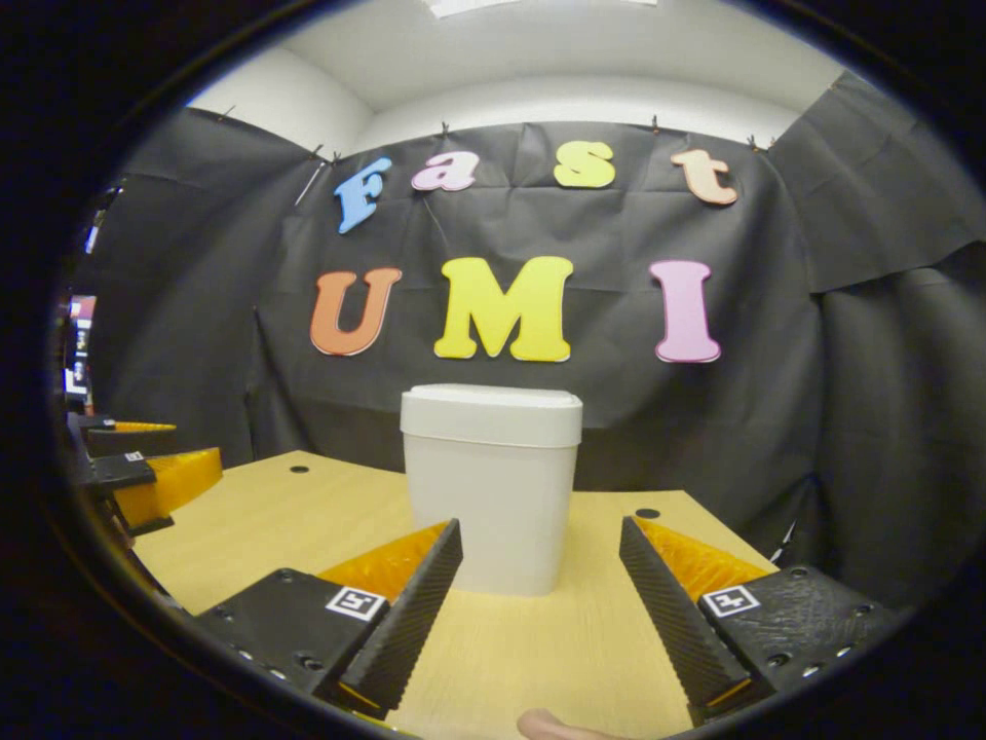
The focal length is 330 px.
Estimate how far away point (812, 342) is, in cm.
67.2
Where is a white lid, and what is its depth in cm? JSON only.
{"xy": [522, 417], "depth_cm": 31.0}
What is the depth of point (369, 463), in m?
0.81
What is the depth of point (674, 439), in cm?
74.9
